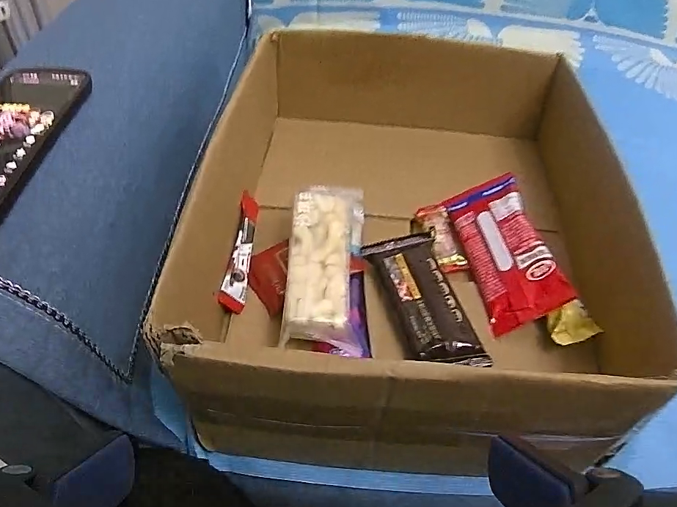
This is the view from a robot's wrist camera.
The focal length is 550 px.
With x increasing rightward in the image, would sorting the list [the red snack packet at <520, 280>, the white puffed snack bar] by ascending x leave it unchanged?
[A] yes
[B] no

[B]

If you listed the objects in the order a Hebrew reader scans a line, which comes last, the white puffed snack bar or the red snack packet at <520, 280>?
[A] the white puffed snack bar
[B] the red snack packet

[A]

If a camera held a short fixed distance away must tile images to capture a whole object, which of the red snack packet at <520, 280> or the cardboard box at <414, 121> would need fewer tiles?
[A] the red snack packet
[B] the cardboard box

[A]

